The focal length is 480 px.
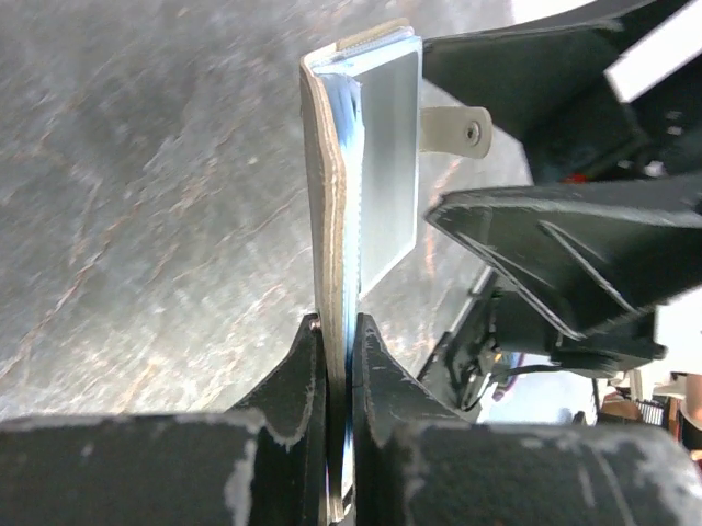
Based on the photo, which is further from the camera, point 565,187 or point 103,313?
point 103,313

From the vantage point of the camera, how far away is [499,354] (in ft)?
1.651

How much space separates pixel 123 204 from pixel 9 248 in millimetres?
45

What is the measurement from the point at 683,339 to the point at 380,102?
1.193ft

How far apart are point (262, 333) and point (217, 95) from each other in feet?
0.413

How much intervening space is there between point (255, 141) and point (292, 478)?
227mm

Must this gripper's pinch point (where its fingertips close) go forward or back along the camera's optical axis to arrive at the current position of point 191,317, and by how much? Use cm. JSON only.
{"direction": "forward", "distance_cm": 7.6}

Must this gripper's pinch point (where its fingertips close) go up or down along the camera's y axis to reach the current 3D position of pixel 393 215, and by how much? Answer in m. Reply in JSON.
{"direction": "up", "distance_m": 0.039}

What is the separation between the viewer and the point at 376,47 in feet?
0.527

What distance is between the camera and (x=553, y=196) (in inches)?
5.73

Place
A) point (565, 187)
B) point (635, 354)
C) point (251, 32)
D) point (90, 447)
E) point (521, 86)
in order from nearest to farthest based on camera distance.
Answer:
point (90, 447) < point (565, 187) < point (521, 86) < point (251, 32) < point (635, 354)

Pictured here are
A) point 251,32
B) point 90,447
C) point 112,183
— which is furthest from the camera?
point 251,32

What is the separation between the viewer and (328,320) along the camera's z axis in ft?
0.332

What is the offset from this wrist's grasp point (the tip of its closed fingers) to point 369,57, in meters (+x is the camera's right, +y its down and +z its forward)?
(0.009, -0.086, 0.006)

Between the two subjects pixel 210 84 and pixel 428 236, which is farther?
pixel 428 236

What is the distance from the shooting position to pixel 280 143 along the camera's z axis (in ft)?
0.879

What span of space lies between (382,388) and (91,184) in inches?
6.23

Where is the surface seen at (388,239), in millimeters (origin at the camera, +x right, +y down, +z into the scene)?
(16, -10, 203)

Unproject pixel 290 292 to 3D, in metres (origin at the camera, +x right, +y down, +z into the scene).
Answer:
(-0.036, 0.017, 0.277)

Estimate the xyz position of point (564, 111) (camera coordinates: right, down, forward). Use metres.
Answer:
(0.102, -0.073, 0.227)

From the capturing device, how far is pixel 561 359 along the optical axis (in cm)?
43.1

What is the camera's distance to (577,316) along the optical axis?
177 millimetres

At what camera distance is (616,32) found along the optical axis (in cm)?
19.9

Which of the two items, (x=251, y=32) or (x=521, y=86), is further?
(x=251, y=32)

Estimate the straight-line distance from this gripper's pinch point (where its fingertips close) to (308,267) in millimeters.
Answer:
142

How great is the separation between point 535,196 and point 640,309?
5.8 centimetres

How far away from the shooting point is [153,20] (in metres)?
0.206
